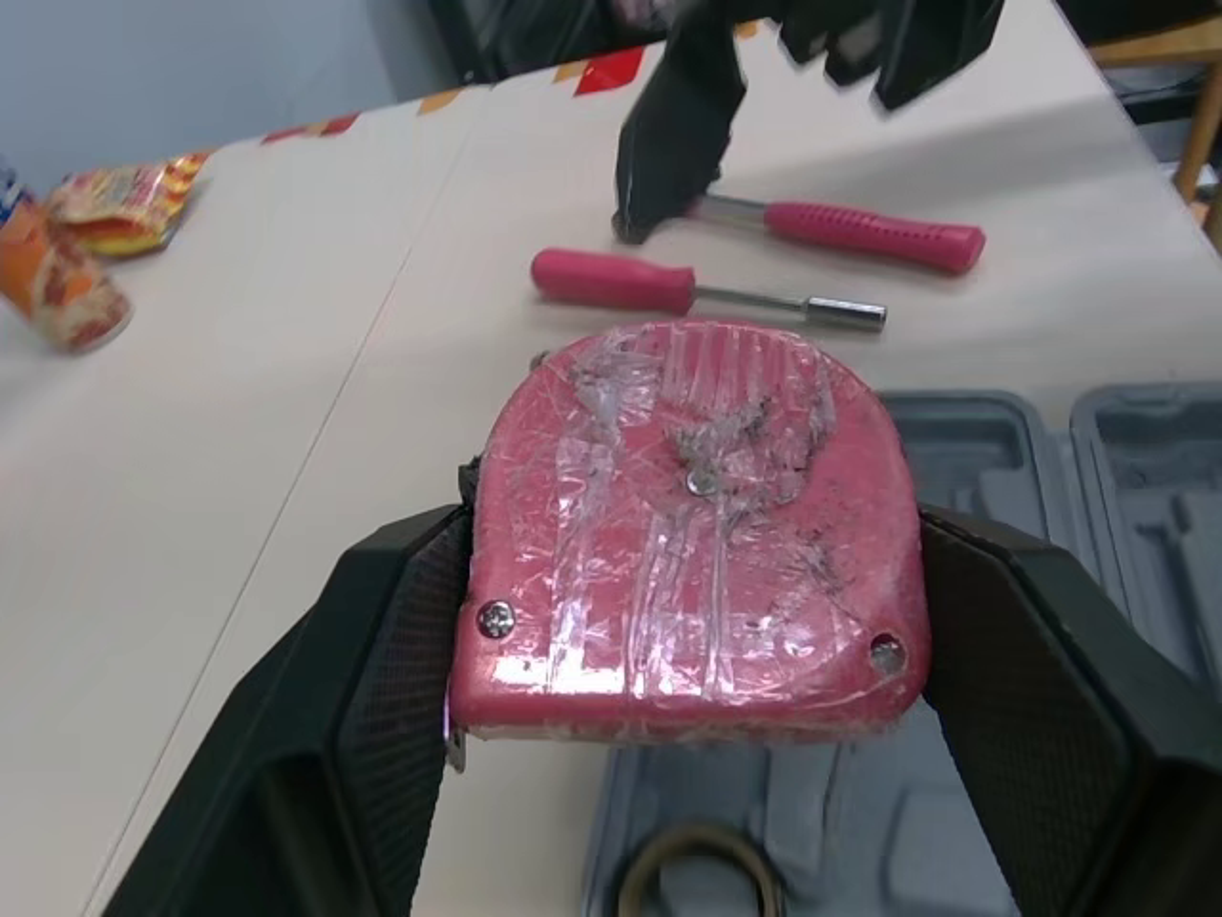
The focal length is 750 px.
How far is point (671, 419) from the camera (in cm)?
9.9
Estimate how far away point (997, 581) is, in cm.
7.8
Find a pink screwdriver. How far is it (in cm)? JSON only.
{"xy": [613, 281], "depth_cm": 34.5}
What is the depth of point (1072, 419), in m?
0.235
